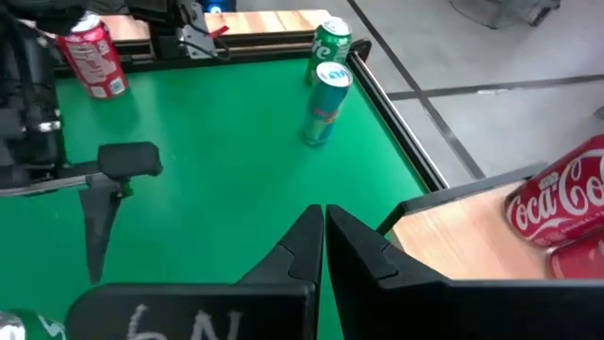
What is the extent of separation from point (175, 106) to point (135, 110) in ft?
0.20

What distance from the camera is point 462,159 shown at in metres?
1.74

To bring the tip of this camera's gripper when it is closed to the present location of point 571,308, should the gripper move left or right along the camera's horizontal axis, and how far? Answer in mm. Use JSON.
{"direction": "right", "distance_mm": 21}

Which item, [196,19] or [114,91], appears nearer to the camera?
[114,91]

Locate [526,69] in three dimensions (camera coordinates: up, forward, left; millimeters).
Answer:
(783, 2425, -1805)

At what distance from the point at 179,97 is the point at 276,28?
0.963 feet

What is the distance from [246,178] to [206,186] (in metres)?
0.06

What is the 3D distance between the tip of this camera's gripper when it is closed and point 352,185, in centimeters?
39.1

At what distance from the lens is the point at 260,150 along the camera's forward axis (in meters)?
0.50

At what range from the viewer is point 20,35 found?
22.8 cm

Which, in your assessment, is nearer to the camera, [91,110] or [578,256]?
[578,256]

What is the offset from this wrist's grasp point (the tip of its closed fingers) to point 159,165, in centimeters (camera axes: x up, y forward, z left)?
(2.0, 14.9, 12.8)

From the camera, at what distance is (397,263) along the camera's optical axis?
65 mm

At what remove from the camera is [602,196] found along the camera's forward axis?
0.24 meters

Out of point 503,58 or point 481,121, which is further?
point 503,58

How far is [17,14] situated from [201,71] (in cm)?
36.7

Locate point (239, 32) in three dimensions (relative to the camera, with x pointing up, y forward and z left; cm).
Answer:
(28.7, 65.1, 12.9)

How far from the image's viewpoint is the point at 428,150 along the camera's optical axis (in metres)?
1.73

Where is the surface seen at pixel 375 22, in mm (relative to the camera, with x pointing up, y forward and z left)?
(1156, 2431, -598)

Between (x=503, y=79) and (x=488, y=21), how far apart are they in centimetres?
80.0

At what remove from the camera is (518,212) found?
0.30 m

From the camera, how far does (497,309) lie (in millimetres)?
35

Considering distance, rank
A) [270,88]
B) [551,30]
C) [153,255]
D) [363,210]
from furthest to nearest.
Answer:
[551,30] > [270,88] > [363,210] > [153,255]

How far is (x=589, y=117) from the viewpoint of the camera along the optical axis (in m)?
2.20

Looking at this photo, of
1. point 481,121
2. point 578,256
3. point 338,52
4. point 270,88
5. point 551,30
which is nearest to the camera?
point 578,256

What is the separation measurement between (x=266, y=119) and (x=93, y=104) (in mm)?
280

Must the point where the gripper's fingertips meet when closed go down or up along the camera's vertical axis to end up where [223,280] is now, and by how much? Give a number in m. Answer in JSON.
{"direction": "down", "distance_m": 0.121}
